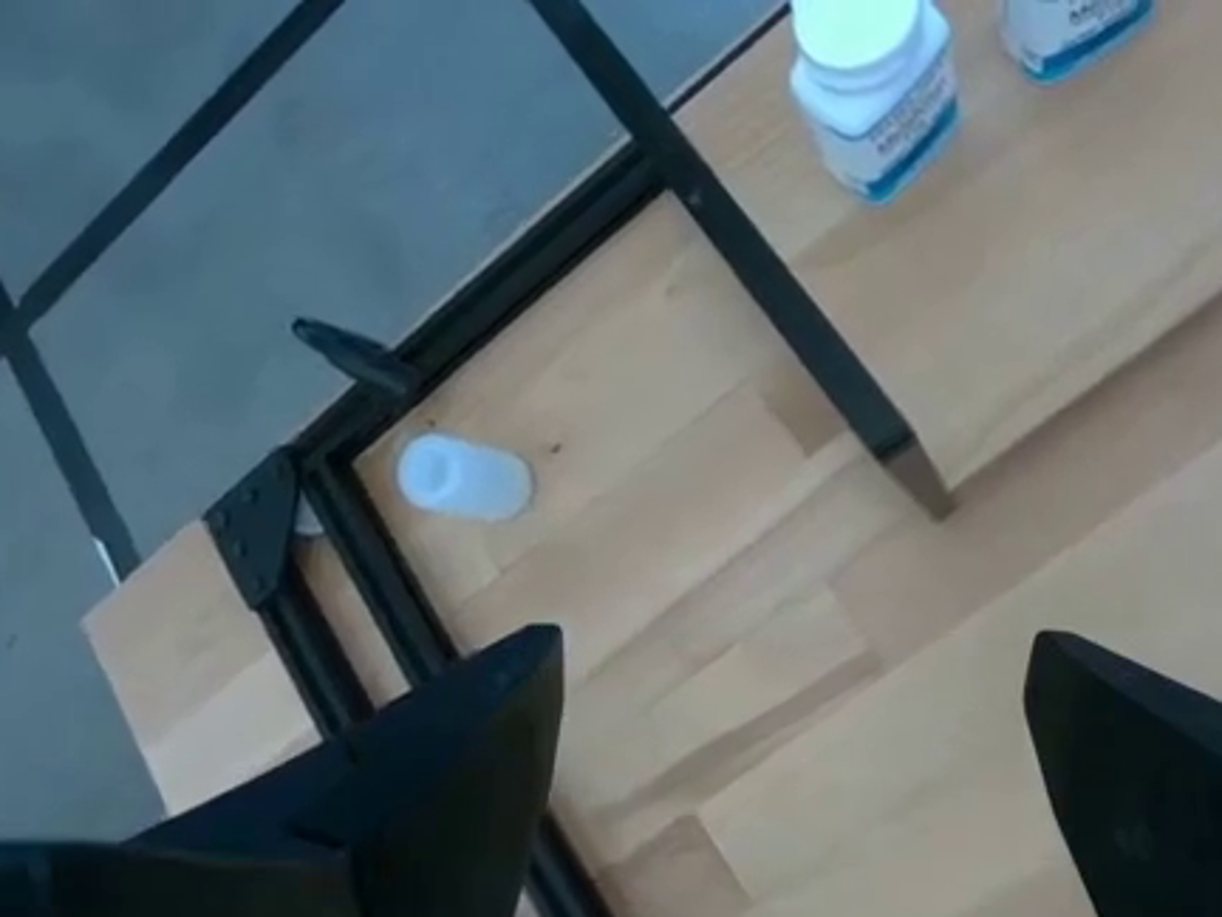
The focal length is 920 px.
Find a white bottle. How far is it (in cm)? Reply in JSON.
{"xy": [465, 479], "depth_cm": 39.5}
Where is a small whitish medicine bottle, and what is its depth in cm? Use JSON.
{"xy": [872, 83], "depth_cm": 28.5}
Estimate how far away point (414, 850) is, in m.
0.065
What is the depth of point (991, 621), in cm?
37.4
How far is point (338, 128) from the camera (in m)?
1.600
